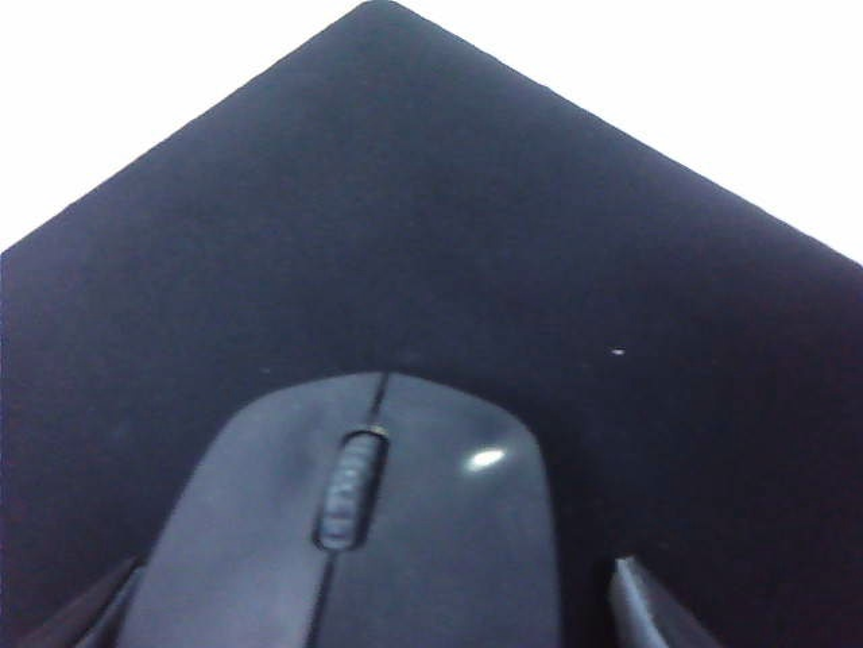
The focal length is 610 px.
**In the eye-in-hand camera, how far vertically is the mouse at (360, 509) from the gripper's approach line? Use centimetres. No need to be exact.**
1 up

